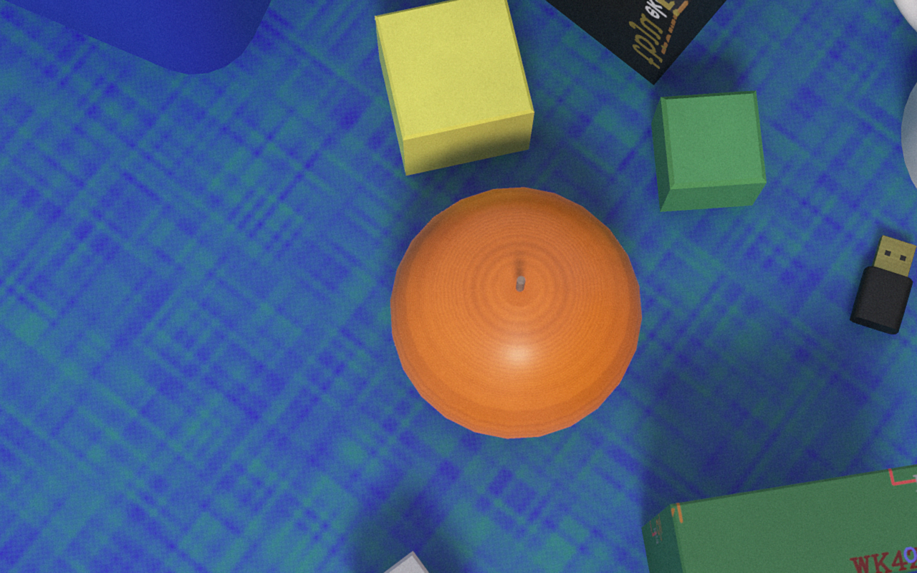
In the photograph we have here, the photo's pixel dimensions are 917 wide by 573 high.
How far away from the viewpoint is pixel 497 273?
53.6cm

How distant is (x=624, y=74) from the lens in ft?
2.054

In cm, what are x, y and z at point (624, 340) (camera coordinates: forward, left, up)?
(55.0, -5.0, -1.6)

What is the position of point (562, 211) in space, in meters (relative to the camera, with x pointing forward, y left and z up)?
(0.552, -0.032, 0.023)

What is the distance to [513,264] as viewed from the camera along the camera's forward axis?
537 mm

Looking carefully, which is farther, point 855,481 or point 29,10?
point 29,10

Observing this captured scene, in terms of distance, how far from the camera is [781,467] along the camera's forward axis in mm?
597

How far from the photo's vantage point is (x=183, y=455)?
59.7 centimetres

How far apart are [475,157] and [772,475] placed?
146mm

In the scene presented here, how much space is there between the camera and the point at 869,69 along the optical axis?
0.627m

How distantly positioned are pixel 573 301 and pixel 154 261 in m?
0.156

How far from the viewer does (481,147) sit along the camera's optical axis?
1.981 feet

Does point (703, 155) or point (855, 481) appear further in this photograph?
point (703, 155)

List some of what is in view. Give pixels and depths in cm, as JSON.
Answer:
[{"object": "cube", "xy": [708, 150], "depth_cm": 58.8}]

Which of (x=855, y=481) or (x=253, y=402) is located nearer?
(x=855, y=481)

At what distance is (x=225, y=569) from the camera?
589 mm

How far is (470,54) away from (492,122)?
23mm

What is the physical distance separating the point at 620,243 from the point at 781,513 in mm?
132
